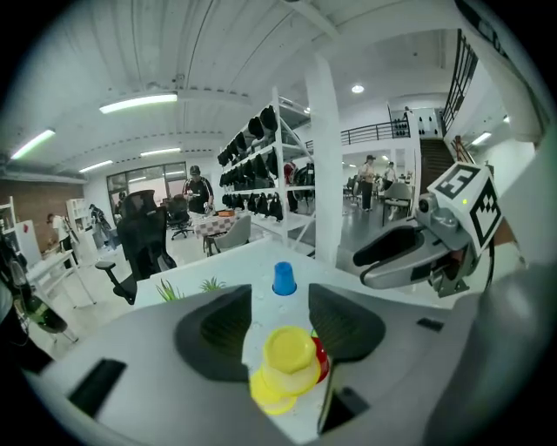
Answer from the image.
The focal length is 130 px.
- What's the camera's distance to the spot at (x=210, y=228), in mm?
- 1746 millimeters.
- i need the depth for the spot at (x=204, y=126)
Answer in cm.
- 282.2 centimeters.
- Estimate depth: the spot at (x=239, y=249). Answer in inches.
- 24.6 inches.
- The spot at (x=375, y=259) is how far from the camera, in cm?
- 17.4 centimeters.
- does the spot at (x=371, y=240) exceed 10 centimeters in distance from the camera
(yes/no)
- Yes.
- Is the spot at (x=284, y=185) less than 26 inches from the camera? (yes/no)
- No.
